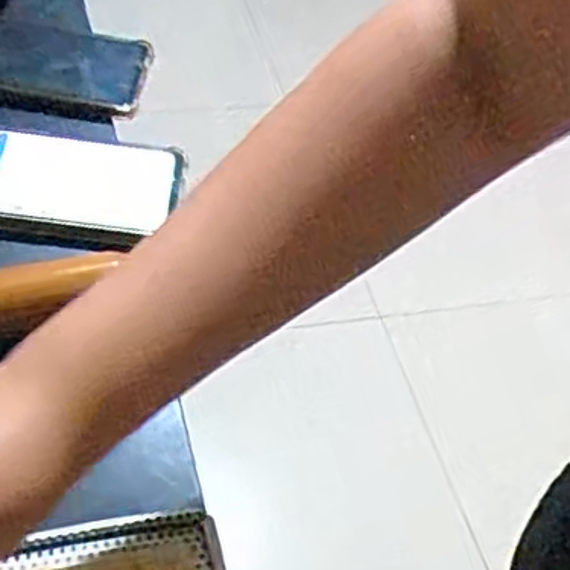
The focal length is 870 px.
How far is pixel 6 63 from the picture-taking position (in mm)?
586

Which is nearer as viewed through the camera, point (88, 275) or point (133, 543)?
point (133, 543)

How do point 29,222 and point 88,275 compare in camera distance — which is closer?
point 88,275

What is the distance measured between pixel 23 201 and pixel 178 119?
155.6cm

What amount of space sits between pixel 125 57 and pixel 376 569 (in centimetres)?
78.4

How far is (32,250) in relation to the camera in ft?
1.630

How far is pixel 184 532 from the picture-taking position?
15.48 inches

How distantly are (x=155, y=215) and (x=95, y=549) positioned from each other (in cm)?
21.1

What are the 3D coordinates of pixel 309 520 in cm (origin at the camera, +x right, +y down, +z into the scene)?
(3.1, 30.2, 110.4)

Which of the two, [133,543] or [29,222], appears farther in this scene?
[29,222]

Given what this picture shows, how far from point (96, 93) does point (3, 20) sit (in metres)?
0.112

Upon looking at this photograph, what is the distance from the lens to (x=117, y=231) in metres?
0.506

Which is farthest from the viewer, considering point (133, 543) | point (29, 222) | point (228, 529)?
point (228, 529)

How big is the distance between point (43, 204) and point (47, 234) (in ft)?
0.059

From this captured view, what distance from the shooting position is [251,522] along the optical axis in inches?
42.62

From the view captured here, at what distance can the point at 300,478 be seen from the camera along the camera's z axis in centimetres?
108.9

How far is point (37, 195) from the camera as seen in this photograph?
0.504 metres

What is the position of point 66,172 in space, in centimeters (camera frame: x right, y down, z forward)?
(-13.3, -6.8, 52.1)

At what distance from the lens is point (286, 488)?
1.087 metres

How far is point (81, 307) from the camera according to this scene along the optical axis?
32.9 cm

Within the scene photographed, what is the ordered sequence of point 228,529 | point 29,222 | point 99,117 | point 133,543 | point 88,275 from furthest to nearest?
1. point 228,529
2. point 99,117
3. point 29,222
4. point 88,275
5. point 133,543

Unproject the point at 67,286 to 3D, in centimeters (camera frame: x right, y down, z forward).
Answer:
(-11.2, 0.1, 43.9)
